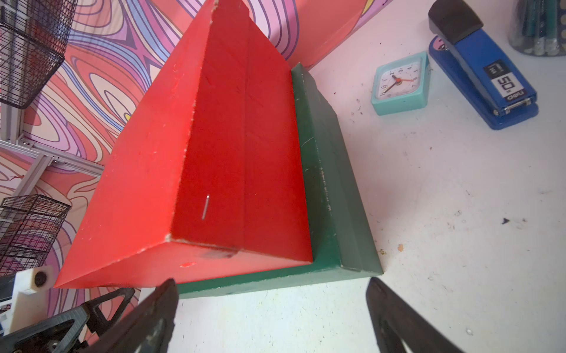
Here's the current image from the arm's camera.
What depth direction, closer to the camera or farther from it, takes the small teal clock near 401,80 to the green shoebox near 345,254?
Options: farther | closer
Answer: closer
Would a straight-line move of 50cm from the gripper's fingertips be too short to reach the blue-black stapler near 490,81?
Options: No | Yes
Answer: No
To drag the green shoebox near 345,254 across to the blue-black stapler near 490,81, does it go up or down in the image?
Options: up | down
Answer: up
If the robot picked up the green shoebox near 345,254, which horizontal direction would it need to carry it to reach the blue-black stapler near 490,81?
Options: right | left
Answer: right
The small teal clock near 401,80 is fixed in place; which horizontal direction should the blue-black stapler near 490,81 be shifted to reach it?
Options: left | right
Answer: left
Should the gripper go down or up in the frame to widen its gap from the small teal clock near 401,80?
Options: down | up
Answer: down
